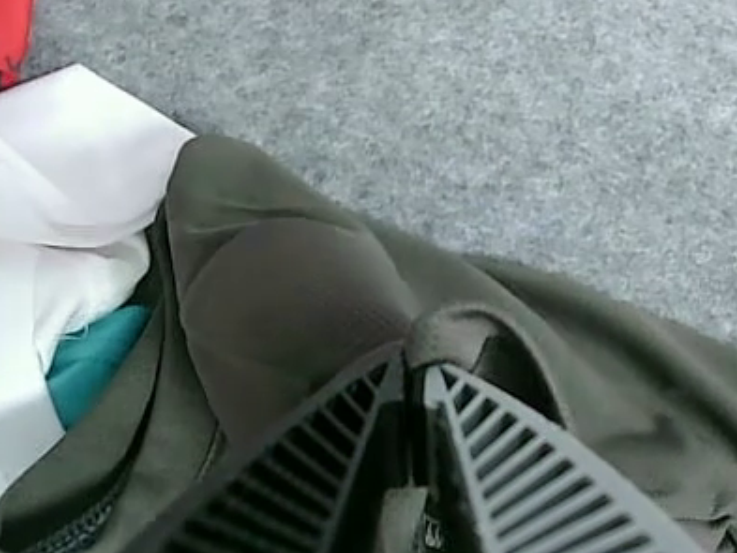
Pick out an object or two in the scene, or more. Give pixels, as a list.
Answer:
- olive shirt (700, 420)

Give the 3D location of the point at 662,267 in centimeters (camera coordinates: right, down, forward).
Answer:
(9.3, -0.3, 26.5)

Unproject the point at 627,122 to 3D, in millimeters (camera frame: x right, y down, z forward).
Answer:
(86, -51, 276)

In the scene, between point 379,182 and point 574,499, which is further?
point 379,182

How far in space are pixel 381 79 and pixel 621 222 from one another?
89 mm

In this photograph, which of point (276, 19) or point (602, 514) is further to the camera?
point (276, 19)

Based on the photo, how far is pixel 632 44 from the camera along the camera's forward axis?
285mm

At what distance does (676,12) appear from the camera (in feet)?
0.96

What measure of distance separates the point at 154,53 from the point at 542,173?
12.7 cm

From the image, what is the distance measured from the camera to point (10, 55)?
10.18 inches

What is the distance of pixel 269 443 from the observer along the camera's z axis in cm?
10.9

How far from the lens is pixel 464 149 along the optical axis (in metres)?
0.27

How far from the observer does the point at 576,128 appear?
27.3 cm

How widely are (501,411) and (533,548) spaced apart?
2.6 centimetres

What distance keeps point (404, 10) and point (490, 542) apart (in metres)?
0.22

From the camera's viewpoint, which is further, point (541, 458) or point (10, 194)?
point (10, 194)

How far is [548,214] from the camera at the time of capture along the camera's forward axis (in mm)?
263

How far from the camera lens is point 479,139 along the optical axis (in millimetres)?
266
